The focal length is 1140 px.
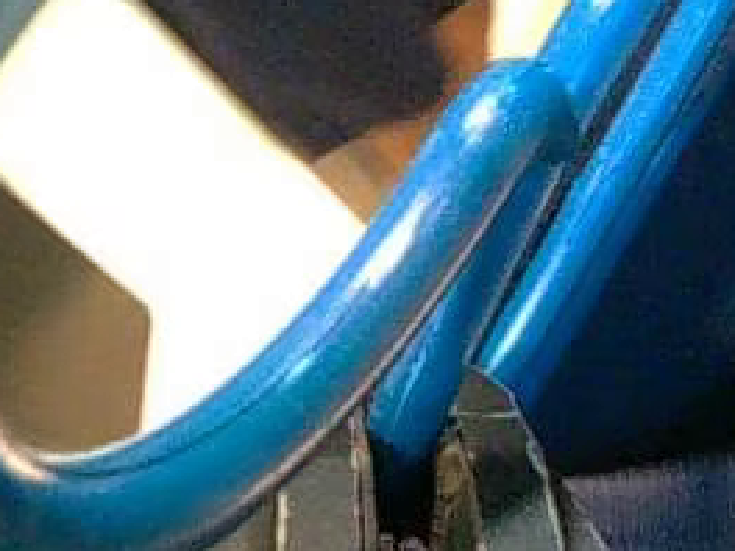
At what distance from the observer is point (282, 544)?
0.076 m

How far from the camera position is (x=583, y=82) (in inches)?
3.17

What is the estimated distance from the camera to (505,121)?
0.251 feet

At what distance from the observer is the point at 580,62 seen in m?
0.081

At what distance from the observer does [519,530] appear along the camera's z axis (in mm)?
78

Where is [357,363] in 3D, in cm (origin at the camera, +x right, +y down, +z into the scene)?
(-0.1, 0.5, 6.8)

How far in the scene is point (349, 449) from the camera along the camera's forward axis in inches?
3.26

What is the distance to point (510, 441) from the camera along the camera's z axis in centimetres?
8.5

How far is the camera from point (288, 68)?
3.160 ft

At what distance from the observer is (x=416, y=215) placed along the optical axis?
0.237ft
